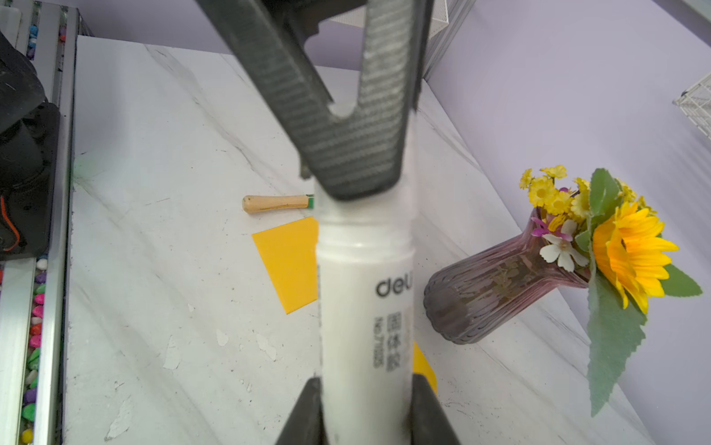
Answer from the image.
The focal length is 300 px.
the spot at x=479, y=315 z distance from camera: 14.5 inches
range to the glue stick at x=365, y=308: 2.7 inches
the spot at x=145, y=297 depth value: 12.9 inches
